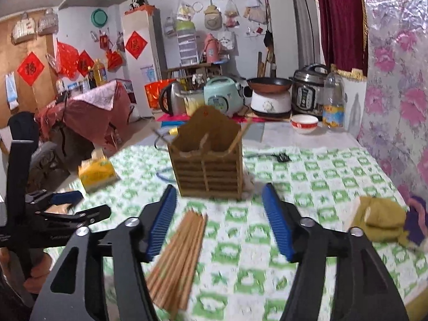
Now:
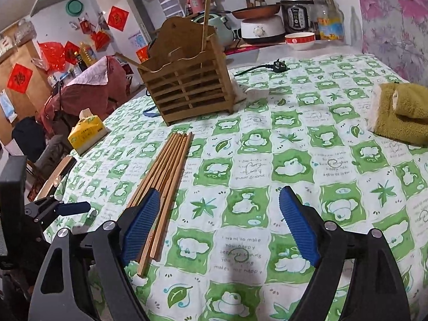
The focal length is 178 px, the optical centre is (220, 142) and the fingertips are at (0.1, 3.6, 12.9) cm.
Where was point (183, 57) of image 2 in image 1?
[210, 149]
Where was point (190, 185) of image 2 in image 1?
[208, 261]
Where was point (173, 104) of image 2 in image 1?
[192, 184]
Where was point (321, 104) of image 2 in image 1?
[311, 206]
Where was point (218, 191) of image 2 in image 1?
[230, 268]
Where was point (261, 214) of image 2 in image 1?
[260, 287]
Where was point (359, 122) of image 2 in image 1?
[337, 225]
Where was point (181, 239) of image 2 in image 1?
[203, 298]
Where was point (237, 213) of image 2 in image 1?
[244, 285]
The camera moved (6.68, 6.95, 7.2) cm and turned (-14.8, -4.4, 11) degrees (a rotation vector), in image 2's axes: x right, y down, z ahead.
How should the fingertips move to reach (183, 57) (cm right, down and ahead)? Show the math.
In image 1: (210, 149)
Lens distortion: too large to triangulate
Estimated depth ≈ 29.9 cm
Right of the camera ≈ -6.9 cm
Down from the camera ≈ -15.7 cm
From the fingertips = (right, down, depth) - fingertips = (-6.9, -15.7, 29.9) - (0.1, 3.6, 12.9) = (-7.0, -19.3, 17.0) cm
Between the fingers? no
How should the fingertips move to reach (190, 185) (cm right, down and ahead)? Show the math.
In image 1: (208, 261)
Lens distortion: too large to triangulate
Estimated depth ≈ 20.4 cm
Right of the camera ≈ -3.5 cm
Down from the camera ≈ 5.2 cm
From the fingertips = (right, down, depth) - fingertips = (-3.5, 5.2, 20.4) - (0.1, 3.6, 12.9) = (-3.6, 1.6, 7.5) cm
Between the fingers? no
